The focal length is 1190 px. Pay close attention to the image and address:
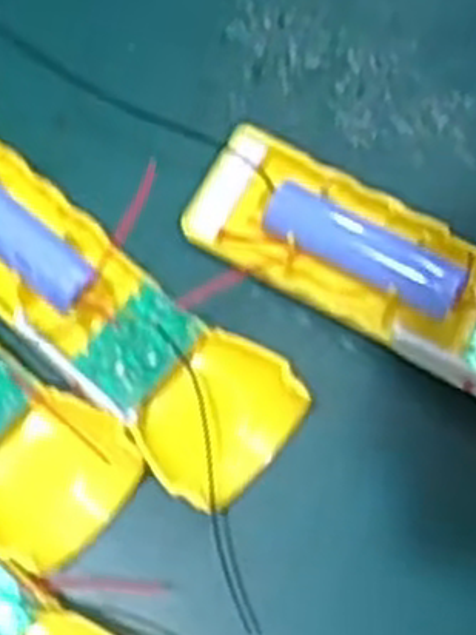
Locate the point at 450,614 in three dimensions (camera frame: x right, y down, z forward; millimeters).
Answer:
(67, 93, 370)

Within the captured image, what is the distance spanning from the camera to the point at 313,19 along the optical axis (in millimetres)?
424

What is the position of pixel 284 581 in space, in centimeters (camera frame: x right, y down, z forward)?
(1.5, 8.4, 37.4)

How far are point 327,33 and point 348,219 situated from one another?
0.079 m

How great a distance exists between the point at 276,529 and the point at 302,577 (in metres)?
0.017

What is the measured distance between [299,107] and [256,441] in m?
0.121

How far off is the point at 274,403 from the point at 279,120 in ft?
0.339

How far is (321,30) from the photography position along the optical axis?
0.423 metres

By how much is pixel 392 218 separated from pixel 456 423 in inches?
2.73

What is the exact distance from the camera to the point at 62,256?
0.376 meters

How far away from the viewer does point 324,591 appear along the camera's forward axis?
0.373m

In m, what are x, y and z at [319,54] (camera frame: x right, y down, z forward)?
(0.028, -0.091, 0.421)

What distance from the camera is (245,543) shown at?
0.378 m

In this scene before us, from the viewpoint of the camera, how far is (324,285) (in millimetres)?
391

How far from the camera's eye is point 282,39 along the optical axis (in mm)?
423

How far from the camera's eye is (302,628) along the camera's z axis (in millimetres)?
370

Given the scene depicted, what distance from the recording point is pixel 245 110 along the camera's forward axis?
1.372ft
